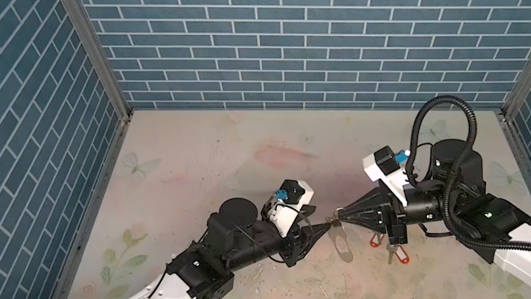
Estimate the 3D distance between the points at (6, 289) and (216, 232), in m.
0.505
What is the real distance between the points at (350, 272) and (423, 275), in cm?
16.5
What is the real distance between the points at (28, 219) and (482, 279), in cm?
98.2
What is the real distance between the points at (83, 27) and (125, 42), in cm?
10.2
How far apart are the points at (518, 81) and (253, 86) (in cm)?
78.1
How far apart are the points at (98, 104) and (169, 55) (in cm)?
24.6
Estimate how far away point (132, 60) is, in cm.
112.7
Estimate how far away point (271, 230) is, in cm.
66.6
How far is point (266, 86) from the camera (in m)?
1.206
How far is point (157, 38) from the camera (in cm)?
107.2
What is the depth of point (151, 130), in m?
1.199
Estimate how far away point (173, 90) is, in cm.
121.9
